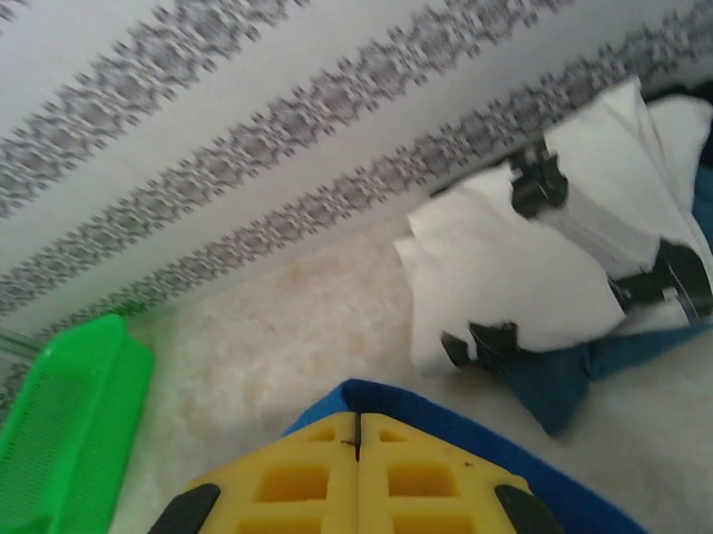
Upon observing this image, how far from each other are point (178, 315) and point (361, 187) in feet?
1.451

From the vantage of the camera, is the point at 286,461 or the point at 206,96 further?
the point at 206,96

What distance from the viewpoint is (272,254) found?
69.7 centimetres

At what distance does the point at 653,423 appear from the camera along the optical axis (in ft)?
1.180

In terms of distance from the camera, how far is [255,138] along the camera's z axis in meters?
0.524

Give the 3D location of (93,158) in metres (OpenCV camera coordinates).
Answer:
(-0.324, -0.139, 0.533)

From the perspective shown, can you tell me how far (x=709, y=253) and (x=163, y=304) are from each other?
2.555 feet

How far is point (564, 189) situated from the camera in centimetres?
39.6

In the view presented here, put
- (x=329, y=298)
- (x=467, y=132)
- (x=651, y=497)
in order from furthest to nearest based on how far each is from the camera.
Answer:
(x=329, y=298) → (x=467, y=132) → (x=651, y=497)

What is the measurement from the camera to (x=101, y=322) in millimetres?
745

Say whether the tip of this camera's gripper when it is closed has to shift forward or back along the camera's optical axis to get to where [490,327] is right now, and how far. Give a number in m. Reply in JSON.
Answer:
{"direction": "forward", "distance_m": 0.299}

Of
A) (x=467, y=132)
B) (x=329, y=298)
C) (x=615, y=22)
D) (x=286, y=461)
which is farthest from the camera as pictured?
(x=329, y=298)

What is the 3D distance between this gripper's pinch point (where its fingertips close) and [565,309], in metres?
0.316

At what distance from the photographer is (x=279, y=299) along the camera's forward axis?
68.3 centimetres

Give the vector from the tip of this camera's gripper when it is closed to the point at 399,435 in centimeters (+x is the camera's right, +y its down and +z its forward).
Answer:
(0.7, -0.5, -1.3)

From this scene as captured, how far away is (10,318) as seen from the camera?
2.649 ft

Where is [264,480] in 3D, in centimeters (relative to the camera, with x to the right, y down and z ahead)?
(-1.4, 3.3, 6.8)

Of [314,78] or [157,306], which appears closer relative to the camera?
[314,78]

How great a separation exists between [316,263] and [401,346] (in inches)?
8.52

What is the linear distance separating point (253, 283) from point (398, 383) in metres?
0.341

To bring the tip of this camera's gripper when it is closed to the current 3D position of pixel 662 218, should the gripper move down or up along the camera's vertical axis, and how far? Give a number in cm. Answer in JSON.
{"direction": "up", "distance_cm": 7.7}

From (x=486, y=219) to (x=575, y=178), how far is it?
90 millimetres

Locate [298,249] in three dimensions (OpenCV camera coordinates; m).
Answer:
(-0.092, -0.035, 0.689)

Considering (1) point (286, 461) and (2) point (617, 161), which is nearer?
(1) point (286, 461)

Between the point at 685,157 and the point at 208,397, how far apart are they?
25.27 inches

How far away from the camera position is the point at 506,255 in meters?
0.409

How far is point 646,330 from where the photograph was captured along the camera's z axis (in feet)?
1.115
